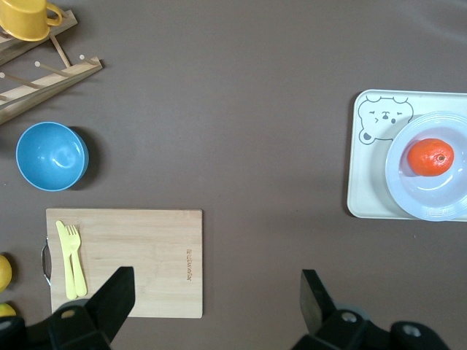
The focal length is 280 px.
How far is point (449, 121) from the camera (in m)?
0.583
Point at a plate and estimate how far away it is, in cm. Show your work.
Position in the image: (432, 198)
Edges: (426, 114), (426, 219)
Span in pixels = 219 − 114 = 105 px
Actual span ≈ 21.9 cm
Distance = focal length × actual span / span in pixels = 280 × 21.9 / 105 = 58.4 cm
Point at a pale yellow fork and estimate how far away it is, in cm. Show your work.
Position in the image: (74, 240)
Edges: (72, 225), (82, 295)
Span in pixels = √((82 − 72)² + (295 − 225)²) = 71 px
Actual span ≈ 15.4 cm
Distance = focal length × actual span / span in pixels = 280 × 15.4 / 71 = 60.7 cm
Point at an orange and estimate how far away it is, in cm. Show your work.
Position in the image: (430, 157)
Edges: (430, 138), (430, 176)
Span in pixels = 176 − 138 = 38 px
Actual span ≈ 7.3 cm
Distance = focal length × actual span / span in pixels = 280 × 7.3 / 38 = 53.8 cm
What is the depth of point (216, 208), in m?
0.603
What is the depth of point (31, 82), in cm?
53.5
